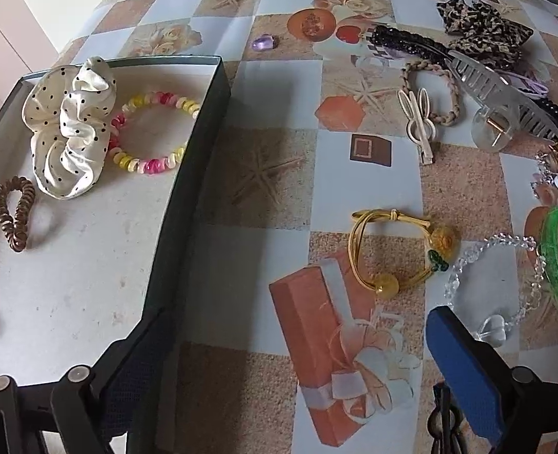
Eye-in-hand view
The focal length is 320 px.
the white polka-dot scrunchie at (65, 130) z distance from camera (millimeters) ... 160
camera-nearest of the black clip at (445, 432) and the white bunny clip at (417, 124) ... black clip
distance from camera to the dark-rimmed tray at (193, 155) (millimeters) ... 162
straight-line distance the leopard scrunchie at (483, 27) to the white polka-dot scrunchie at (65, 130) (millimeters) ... 318
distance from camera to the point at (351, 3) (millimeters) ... 238
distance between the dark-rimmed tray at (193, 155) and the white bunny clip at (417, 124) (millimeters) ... 136
